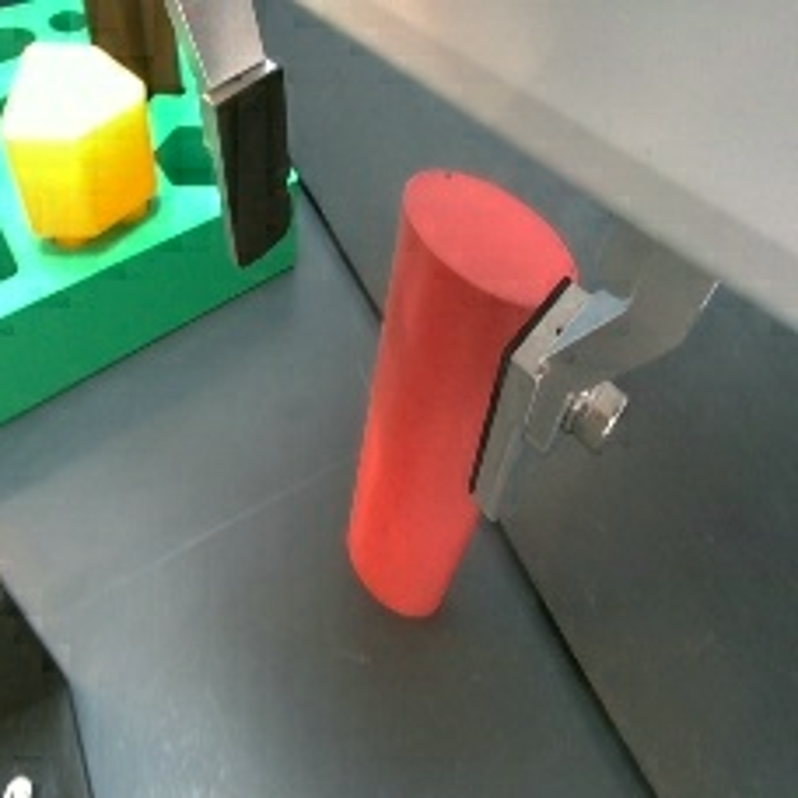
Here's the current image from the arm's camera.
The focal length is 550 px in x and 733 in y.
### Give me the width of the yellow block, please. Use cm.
6.3

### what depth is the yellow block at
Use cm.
24.0

